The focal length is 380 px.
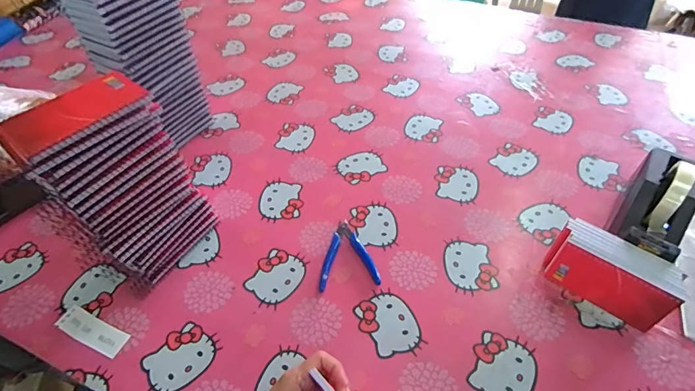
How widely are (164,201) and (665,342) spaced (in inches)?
26.08

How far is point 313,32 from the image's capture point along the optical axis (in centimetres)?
102.0

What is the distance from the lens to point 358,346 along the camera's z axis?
1.543ft

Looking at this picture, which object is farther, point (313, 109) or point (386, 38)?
point (386, 38)

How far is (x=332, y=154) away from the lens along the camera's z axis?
69.8 centimetres

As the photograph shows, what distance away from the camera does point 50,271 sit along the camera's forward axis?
1.871 feet

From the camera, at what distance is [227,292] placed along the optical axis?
533 mm

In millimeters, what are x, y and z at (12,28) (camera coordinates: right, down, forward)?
(-898, -447, 1054)

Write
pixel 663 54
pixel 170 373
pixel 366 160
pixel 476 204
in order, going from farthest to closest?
pixel 663 54 → pixel 366 160 → pixel 476 204 → pixel 170 373

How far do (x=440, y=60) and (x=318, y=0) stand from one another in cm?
48.0

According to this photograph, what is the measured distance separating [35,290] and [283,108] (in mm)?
511

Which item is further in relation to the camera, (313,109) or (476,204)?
(313,109)

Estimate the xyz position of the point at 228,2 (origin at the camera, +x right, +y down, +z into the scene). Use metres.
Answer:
(-0.359, -0.585, 1.167)

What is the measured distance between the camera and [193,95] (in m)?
0.722

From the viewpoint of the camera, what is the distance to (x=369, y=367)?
0.455 meters

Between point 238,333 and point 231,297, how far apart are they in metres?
0.056

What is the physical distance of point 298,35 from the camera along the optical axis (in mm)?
1014

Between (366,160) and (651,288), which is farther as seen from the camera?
(366,160)

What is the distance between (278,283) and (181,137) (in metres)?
0.371

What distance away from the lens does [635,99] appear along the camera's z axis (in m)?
0.771

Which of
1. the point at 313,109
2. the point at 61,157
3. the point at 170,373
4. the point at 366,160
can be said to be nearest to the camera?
the point at 61,157

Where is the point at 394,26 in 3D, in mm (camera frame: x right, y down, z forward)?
(130, -464, 1035)

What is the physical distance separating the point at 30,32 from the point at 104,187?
97.4 cm
